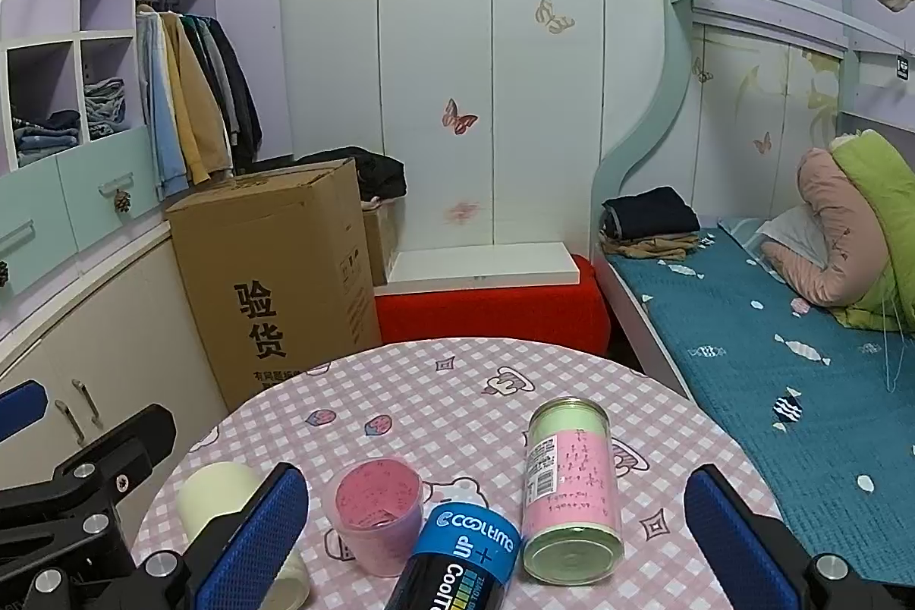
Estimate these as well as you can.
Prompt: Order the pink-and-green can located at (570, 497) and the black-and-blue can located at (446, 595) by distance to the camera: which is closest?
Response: the black-and-blue can

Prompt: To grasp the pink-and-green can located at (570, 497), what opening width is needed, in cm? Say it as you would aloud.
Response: six centimetres

